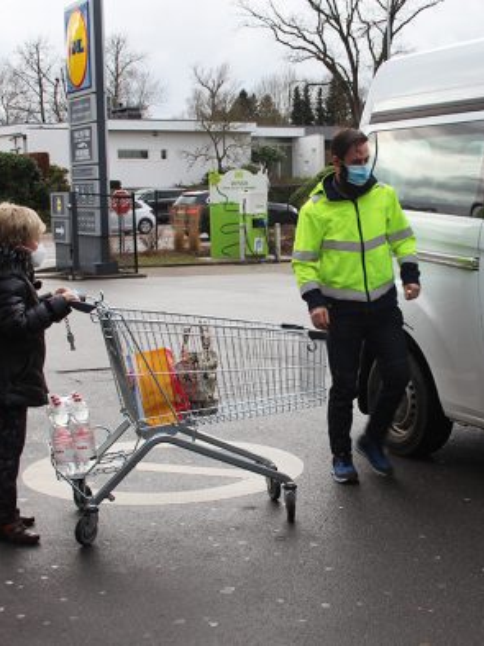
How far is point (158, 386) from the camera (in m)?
4.883
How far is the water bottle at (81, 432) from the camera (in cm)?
491.8
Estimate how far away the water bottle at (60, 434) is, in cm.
487.9
